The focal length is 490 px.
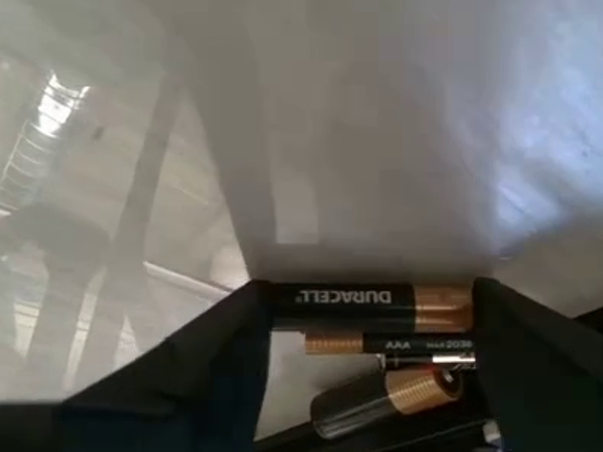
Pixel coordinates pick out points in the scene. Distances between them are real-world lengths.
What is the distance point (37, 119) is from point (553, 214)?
9.7cm

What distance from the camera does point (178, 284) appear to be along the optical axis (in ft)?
0.392

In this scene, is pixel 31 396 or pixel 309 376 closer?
pixel 309 376

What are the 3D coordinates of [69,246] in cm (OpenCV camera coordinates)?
(-5.0, 0.4, 10.8)

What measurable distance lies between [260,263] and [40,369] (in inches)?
3.77

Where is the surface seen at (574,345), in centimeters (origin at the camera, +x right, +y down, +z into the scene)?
(3.9, 1.7, 6.8)

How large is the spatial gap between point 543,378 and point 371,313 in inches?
1.57

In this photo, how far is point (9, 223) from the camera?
0.333 feet

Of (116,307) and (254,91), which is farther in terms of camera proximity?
(116,307)

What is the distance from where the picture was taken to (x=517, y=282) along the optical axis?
0.119 m

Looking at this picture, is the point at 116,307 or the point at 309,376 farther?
the point at 309,376

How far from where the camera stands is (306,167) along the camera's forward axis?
0.088 meters

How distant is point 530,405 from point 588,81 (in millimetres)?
51

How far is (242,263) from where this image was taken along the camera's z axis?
11.2 cm

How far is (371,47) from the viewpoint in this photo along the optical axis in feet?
0.226

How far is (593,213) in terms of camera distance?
98mm

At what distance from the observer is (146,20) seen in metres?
0.066

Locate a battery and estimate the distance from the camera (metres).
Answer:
(366, 299), 0.106 metres
